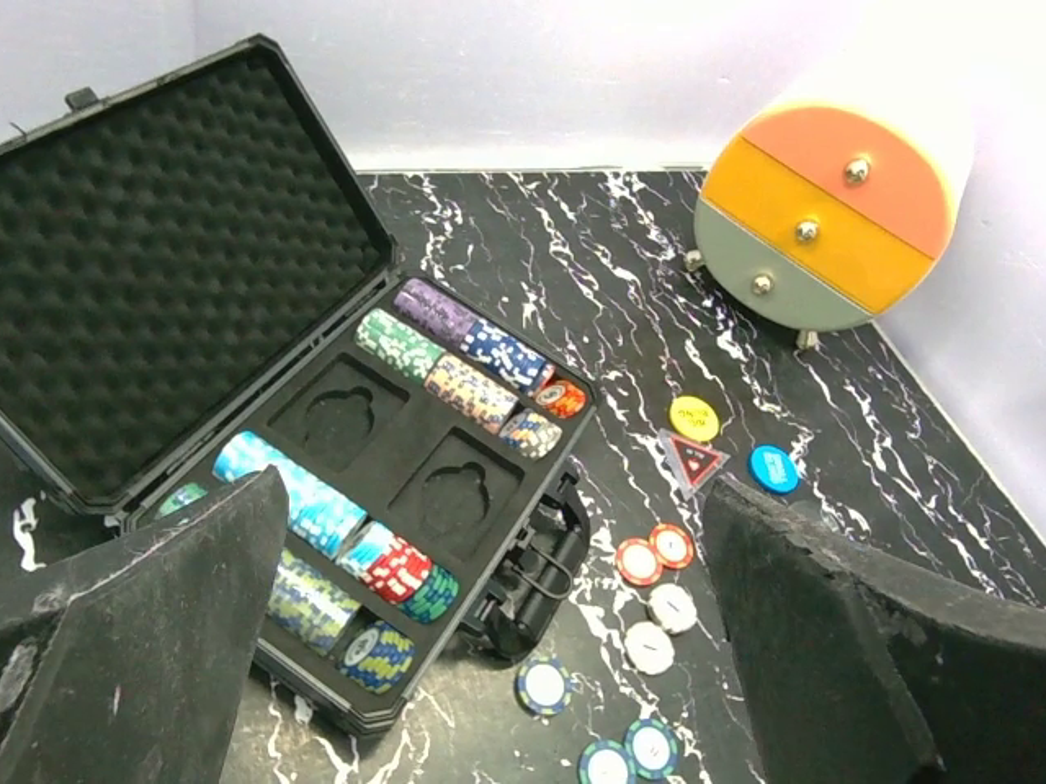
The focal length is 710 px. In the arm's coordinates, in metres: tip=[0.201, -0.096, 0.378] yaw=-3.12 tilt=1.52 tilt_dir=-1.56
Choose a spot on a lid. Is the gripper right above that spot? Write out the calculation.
Lid: at (111, 268)
Where the gripper would land: (319, 767)
Gap right in the image ≈ -0.187 m
Gap up in the image ≈ 0.270 m
Image right, in the arm's axes = (cos(yaw), sin(yaw)) = (cos(-3.12), sin(-3.12)) = (-1.000, -0.022)
Image up, in the arm's axes = (-sin(yaw), cos(yaw)) = (0.022, -1.000)
Move = gap right * image right + gap up * image up = -0.187 * (-1.000, -0.022) + 0.270 * (0.022, -1.000) = (0.193, -0.266) m
Target = tip + move = (0.201, -0.096) + (0.193, -0.266) = (0.394, -0.362) m
Length of the move = sqrt(0.193^2 + (-0.266)^2) = 0.329 m
Lined up (within 0.02 m)? 0.329 >= 0.02, so no
